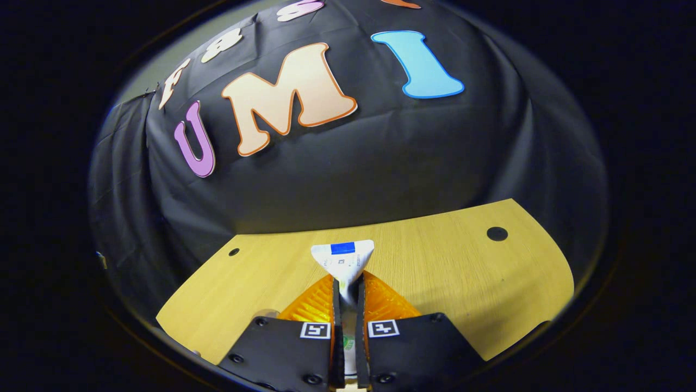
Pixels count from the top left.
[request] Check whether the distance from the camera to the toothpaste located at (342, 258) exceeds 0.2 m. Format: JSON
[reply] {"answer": false}
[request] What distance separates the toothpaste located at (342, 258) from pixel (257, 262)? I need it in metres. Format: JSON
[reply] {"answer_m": 0.461}
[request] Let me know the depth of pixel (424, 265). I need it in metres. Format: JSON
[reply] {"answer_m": 0.298}
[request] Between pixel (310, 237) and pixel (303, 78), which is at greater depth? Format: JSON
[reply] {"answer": "pixel (310, 237)"}
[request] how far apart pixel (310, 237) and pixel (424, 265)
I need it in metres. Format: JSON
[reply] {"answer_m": 0.359}
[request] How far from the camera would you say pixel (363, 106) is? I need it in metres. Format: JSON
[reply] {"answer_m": 0.362}
